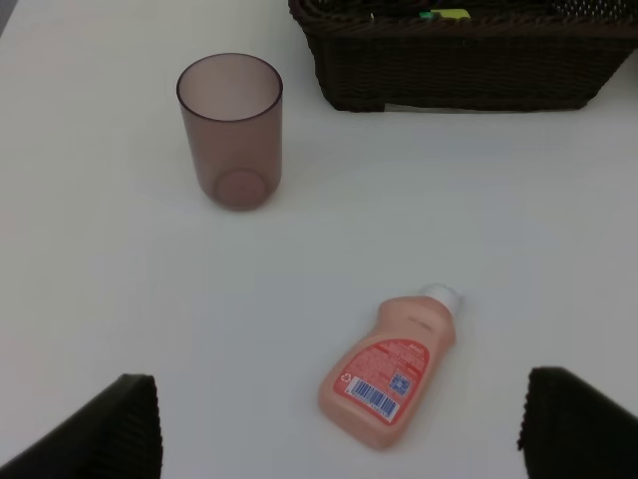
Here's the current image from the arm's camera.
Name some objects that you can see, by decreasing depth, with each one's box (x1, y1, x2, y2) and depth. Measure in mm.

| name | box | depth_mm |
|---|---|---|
| dark brown wicker basket | [289, 0, 638, 112] | 470 |
| translucent brown cup | [176, 54, 283, 210] | 445 |
| pink plastic bottle | [319, 284, 461, 449] | 355 |

